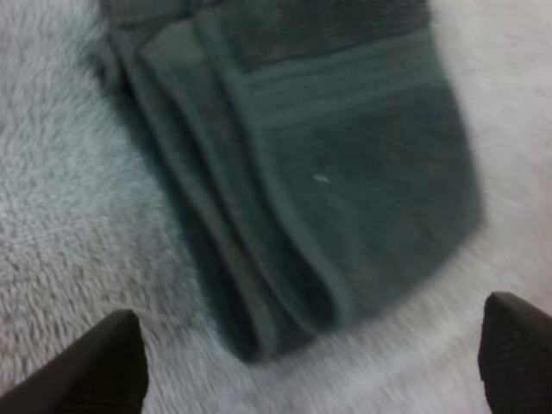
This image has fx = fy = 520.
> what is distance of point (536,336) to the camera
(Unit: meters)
0.075 m
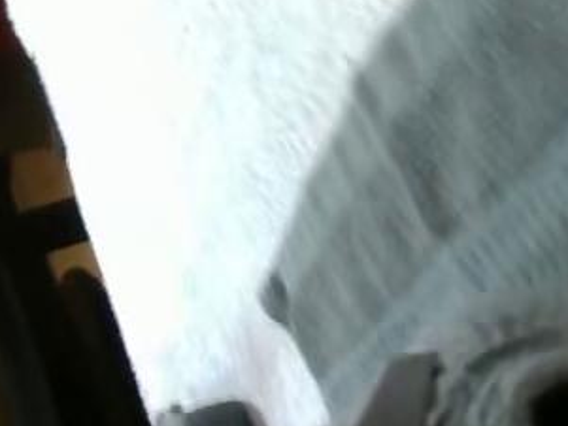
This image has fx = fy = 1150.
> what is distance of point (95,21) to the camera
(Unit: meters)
0.505 m
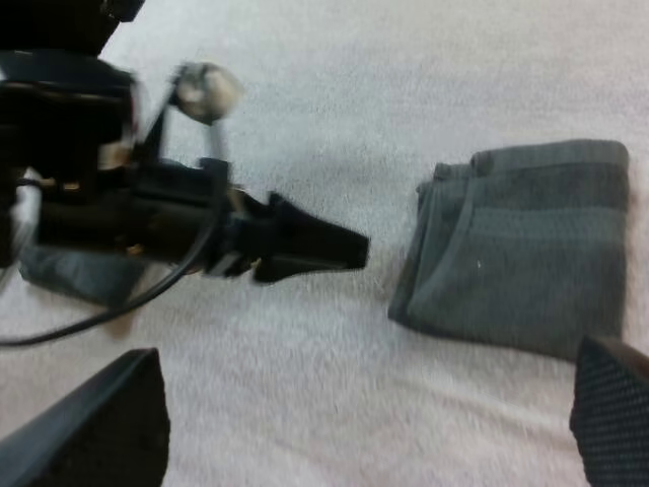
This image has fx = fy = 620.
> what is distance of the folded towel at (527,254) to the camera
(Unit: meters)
0.468 m
